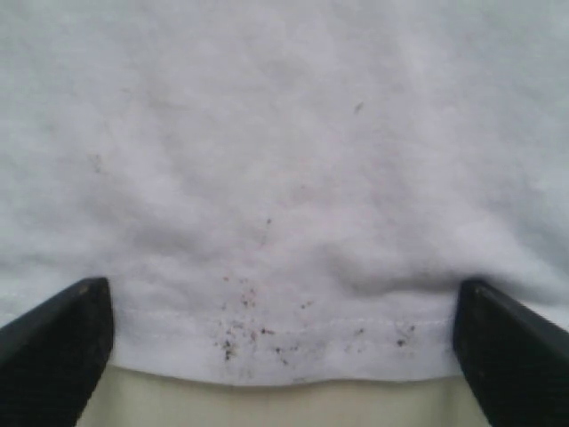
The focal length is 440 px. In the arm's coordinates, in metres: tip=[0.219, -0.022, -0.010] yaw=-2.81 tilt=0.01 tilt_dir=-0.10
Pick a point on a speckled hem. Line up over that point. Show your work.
Speckled hem: at (284, 342)
Where the gripper would land: (288, 310)
Offset right in the image: about -0.002 m
Offset up in the image: about -0.009 m
Image right, in the arm's axes = (cos(yaw), sin(yaw)) = (cos(-2.81), sin(-2.81)) = (-0.946, -0.326)
Image up, in the arm's axes = (-sin(yaw), cos(yaw)) = (0.326, -0.946)
Move = offset right * image right + offset up * image up = -0.002 * (-0.946, -0.326) + (-0.009) * (0.326, -0.946) = (-0.001, 0.009) m
New position = tip + move = (0.219, -0.022) + (-0.001, 0.009) = (0.218, -0.013) m
Length of the move = sqrt((-0.001)^2 + 0.009^2) = 0.009 m
Lined up before the move (within 0.02 m)? 0.009 < 0.02, so yes
